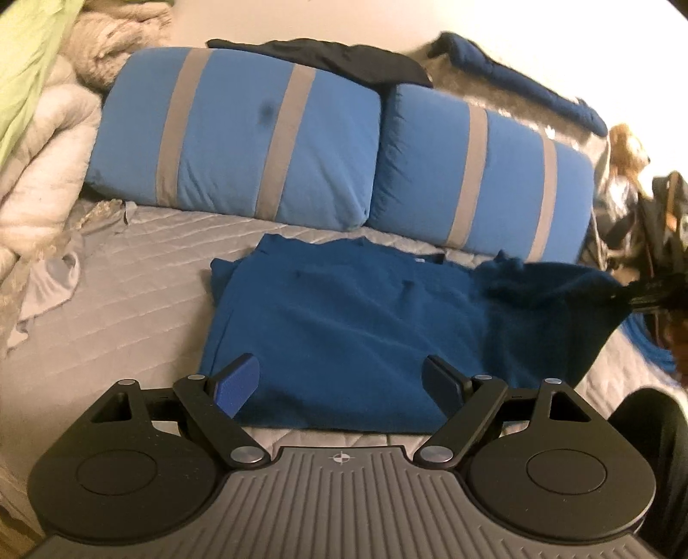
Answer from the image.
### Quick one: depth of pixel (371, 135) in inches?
Roughly 22.2 inches from the viewpoint.

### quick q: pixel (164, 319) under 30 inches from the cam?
Yes.

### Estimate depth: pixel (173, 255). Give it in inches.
16.9 inches.

